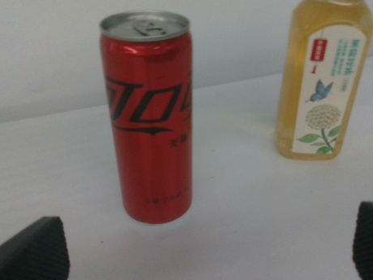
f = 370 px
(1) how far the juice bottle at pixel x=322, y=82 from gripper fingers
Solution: 22.4cm
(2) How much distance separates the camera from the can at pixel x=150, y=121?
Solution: 23.1cm
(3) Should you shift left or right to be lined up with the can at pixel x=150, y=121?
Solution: left
